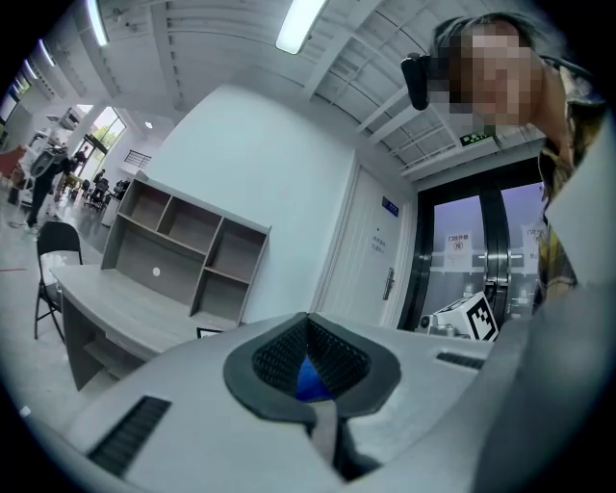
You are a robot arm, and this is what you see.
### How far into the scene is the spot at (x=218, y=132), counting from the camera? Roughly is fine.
0.79 m.

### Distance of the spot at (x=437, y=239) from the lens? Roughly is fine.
1.51 m.

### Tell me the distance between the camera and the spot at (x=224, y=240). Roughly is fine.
0.81 m.

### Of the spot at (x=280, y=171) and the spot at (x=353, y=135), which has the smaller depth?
The spot at (x=280, y=171).

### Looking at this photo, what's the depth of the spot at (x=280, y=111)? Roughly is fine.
0.99 m.

